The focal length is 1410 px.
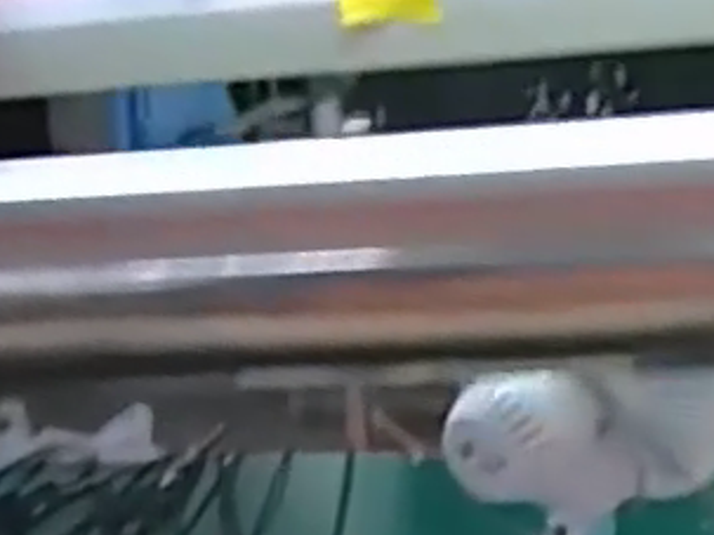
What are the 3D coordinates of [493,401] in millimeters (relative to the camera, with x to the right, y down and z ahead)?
(84, 83, 876)

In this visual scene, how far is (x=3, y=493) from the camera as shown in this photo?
1.308m

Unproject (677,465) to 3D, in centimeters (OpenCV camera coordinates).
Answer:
(20.7, 12.8, 92.1)

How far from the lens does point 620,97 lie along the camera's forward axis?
177.5 cm

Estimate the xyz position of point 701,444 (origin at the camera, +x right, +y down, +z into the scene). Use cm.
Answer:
(22.2, 11.4, 91.8)

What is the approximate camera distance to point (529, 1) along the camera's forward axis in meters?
0.661

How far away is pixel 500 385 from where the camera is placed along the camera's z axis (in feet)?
2.866

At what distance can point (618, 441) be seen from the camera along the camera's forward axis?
0.906 meters

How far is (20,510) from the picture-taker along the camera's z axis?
128.1 cm

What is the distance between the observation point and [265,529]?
124.8cm

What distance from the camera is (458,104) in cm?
180.6

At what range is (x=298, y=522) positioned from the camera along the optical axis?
124.6 cm

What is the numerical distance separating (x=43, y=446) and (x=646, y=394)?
71.8 centimetres
